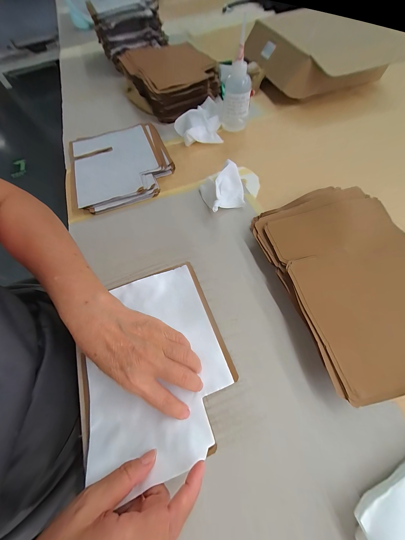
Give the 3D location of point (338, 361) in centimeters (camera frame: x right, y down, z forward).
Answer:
(16.3, 11.0, 21.9)

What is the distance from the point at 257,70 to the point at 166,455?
32.76 inches

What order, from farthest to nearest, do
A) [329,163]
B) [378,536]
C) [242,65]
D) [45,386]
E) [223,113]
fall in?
[329,163] → [223,113] → [242,65] → [45,386] → [378,536]

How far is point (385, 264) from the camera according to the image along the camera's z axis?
258 millimetres

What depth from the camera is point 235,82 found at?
39.9cm

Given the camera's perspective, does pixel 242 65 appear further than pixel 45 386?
Yes

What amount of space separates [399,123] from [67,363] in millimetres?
874

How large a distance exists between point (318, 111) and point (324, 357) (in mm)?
615

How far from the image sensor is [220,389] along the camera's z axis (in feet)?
0.766

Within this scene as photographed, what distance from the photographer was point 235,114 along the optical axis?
43.3 cm

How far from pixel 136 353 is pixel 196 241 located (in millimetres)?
211

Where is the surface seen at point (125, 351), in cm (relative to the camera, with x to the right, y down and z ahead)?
(-8.1, 8.6, 19.3)

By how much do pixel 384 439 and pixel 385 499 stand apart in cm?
5.2

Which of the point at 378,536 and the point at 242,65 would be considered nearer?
the point at 378,536

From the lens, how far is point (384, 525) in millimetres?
168

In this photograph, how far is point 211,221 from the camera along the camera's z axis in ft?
1.168

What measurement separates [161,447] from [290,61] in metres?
0.748

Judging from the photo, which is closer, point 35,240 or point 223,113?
point 35,240

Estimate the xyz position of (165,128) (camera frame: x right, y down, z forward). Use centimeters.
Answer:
(-9.7, -37.1, 47.9)

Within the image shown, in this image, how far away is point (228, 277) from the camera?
0.298m

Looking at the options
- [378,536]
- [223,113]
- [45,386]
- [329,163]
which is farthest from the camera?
[329,163]

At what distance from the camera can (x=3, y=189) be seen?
0.769ft

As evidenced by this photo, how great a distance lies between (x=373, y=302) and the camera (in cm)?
24.4
